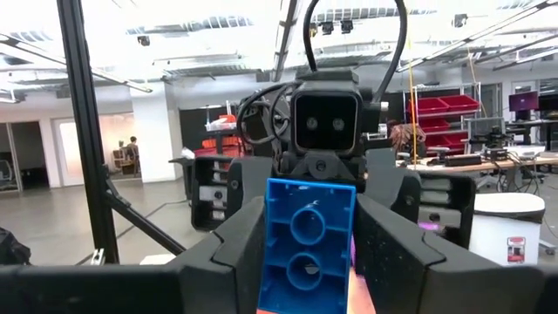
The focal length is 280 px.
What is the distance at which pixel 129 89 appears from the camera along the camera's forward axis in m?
5.236

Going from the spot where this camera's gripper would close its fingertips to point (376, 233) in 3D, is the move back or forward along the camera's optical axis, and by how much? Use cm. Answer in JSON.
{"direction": "back", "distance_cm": 2.9}

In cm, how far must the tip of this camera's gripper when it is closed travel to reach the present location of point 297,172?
9.5

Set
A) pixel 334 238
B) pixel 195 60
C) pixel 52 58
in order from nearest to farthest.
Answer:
pixel 334 238 → pixel 52 58 → pixel 195 60

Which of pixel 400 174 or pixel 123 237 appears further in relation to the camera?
pixel 123 237

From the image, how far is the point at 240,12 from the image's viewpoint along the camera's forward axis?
3793 millimetres

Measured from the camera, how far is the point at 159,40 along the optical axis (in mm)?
4279

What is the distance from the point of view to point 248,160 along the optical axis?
0.186 metres

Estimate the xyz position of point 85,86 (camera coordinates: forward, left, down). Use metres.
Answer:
(0.600, 0.418, -0.154)

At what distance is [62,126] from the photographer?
524.9 cm

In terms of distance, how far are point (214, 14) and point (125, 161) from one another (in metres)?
3.288

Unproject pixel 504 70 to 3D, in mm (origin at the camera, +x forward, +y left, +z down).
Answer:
(5043, -4045, -1598)

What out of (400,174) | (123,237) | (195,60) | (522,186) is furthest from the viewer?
(195,60)

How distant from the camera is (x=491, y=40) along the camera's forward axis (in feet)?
16.124

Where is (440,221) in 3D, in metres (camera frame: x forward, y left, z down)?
(0.174, -0.099, 0.039)

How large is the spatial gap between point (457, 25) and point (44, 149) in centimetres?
748.9

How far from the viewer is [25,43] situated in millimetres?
3524

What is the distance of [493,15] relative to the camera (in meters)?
4.305

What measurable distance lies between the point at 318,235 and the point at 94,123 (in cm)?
67.2

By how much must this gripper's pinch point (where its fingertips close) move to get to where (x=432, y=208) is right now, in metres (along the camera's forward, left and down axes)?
(0.069, -0.086, 0.013)

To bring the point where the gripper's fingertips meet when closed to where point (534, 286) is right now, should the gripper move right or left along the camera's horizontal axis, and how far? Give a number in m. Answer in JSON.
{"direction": "right", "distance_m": 0.022}

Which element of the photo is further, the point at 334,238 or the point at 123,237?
the point at 123,237

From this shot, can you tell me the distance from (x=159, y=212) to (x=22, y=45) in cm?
270.2

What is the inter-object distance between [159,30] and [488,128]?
4.457m

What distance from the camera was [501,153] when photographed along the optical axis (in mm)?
2341

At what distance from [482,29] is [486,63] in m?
0.725

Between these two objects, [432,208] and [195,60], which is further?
[195,60]
